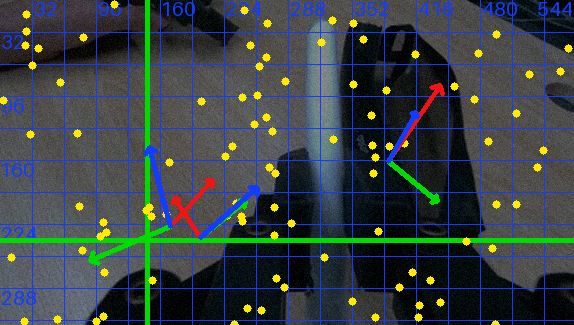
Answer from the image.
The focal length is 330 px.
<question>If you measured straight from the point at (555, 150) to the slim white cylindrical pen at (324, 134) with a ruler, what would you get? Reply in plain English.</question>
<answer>The estimated distance from the slim white cylindrical pen at (324, 134) to the point at (555, 150) is 11.7 inches.</answer>
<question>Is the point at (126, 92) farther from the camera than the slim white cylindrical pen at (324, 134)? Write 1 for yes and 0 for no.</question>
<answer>1</answer>
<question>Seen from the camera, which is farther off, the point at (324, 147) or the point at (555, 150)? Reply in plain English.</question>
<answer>From the camera's viewpoint, the farther of the point at (324, 147) and the point at (555, 150) is the point at (555, 150).</answer>
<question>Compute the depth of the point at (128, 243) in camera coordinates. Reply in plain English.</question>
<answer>The z-distance from the camera to the point at (128, 243) is 8.5 inches.</answer>
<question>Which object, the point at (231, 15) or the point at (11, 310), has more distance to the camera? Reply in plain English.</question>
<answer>From the camera's viewpoint, the farther of the point at (231, 15) and the point at (11, 310) is the point at (231, 15).</answer>
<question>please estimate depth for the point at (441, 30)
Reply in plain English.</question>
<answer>Relative to the camera, the point at (441, 30) sits at a depth of 16.0 inches.</answer>
